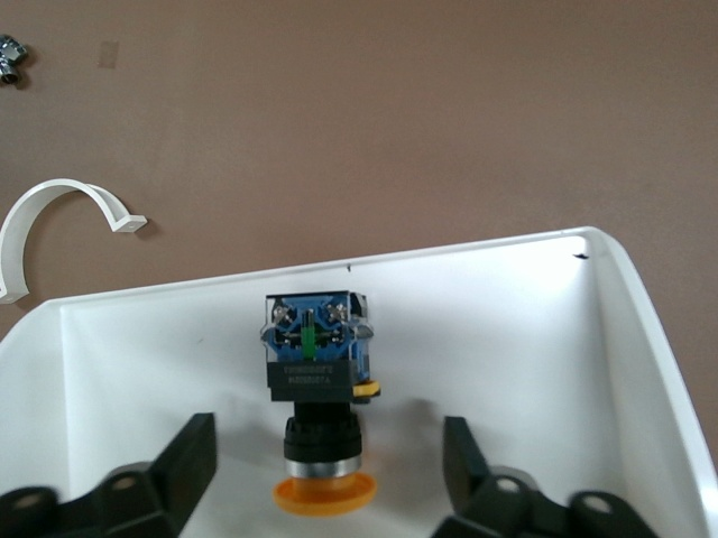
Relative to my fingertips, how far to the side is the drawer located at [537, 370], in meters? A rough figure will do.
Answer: Maybe 0.08 m right.
